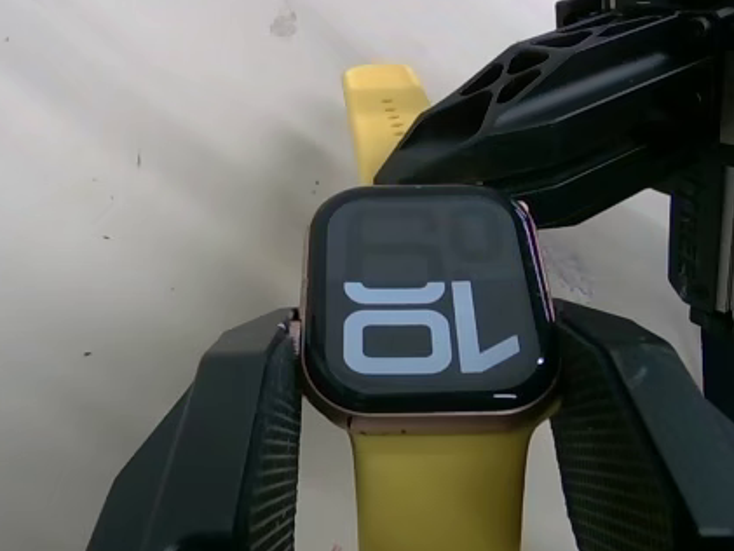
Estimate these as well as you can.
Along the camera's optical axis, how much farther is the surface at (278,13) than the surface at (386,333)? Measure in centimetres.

16.7 centimetres.

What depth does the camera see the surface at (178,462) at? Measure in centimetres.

6.4 centimetres.

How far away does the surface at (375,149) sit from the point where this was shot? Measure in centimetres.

12.9 centimetres.

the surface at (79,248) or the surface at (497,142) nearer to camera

The surface at (497,142).

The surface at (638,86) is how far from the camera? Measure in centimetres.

11.6 centimetres.

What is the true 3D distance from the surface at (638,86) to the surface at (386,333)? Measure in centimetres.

6.6 centimetres.

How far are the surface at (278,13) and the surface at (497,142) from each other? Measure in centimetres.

17.5 centimetres.

